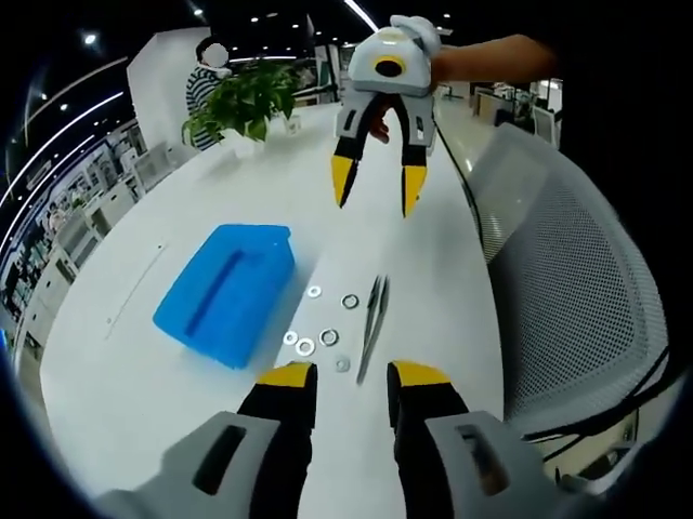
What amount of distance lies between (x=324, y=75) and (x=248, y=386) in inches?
84.33

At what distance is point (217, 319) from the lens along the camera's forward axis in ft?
0.766

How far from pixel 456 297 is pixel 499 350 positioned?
0.252 feet

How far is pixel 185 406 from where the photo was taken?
15.7 cm

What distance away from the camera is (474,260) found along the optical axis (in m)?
0.262

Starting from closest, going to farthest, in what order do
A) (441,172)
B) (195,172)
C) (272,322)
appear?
(272,322) → (441,172) → (195,172)

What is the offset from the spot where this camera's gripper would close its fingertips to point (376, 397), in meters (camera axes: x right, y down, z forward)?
(0.018, 0.058, 0.053)

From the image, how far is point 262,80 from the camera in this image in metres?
0.479

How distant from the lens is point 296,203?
39.4cm

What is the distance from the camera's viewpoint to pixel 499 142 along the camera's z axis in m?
0.306

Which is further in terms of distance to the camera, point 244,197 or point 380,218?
point 244,197

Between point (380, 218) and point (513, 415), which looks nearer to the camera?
point (513, 415)

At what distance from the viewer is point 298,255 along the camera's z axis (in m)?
0.299

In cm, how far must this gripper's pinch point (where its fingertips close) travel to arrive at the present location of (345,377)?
8.2

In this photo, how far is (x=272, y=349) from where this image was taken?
0.679 feet

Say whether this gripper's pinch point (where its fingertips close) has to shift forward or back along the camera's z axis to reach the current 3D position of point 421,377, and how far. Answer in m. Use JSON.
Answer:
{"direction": "back", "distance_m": 0.029}

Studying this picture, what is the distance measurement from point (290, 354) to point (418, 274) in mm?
165

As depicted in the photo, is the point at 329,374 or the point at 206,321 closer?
the point at 329,374

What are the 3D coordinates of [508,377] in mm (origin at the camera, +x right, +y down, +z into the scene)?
(158, 118, 168)

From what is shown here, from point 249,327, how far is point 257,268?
0.349ft

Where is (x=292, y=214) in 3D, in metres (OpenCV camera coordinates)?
(-0.098, -0.078, 0.372)

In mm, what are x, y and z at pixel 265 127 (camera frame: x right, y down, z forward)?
(-251, -393, 555)

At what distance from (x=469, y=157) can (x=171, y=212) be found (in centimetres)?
288.7

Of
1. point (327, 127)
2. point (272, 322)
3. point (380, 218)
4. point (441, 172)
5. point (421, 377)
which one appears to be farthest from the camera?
point (327, 127)

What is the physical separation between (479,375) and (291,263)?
24.1cm

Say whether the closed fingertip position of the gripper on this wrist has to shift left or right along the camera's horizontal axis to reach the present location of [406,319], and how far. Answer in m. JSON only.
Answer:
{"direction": "right", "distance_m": 0.052}

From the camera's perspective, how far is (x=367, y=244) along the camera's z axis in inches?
11.84
